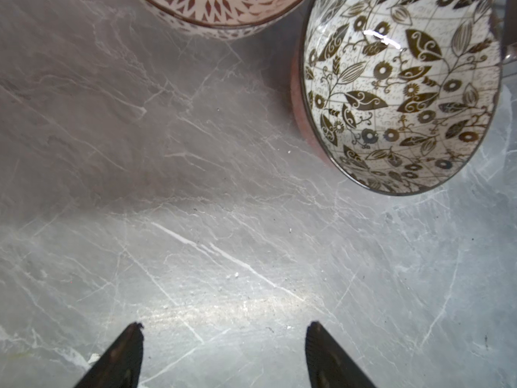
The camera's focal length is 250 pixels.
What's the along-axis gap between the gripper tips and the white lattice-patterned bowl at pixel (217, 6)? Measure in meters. 0.110 meters
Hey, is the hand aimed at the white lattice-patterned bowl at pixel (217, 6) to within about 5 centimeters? no
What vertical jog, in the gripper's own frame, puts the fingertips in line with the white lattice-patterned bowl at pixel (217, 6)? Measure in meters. up: 0.113 meters
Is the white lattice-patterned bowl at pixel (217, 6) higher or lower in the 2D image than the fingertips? higher
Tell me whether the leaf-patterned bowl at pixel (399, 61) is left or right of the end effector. right
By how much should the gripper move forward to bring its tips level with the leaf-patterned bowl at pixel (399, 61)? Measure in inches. 4.8 inches
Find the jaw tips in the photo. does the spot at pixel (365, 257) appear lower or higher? higher
